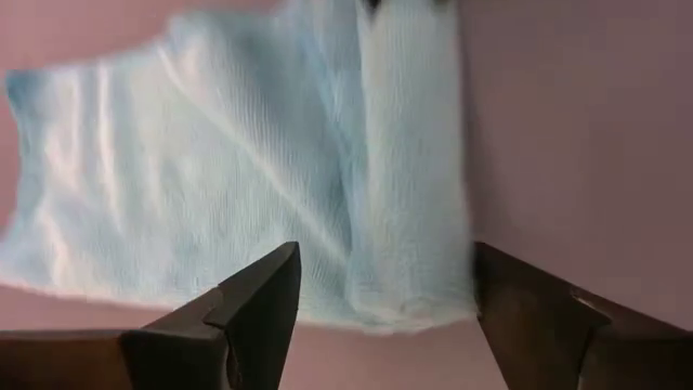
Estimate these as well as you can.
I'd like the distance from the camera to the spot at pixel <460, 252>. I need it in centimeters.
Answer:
around 11.3 centimeters
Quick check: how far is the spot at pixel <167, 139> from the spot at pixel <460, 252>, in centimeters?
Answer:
around 15.3 centimeters
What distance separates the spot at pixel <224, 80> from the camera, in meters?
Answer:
around 0.150 meters
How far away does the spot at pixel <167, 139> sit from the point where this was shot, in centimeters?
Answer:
around 17.9 centimeters
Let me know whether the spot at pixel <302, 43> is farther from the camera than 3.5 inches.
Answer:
yes
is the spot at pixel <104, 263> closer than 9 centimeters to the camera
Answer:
no
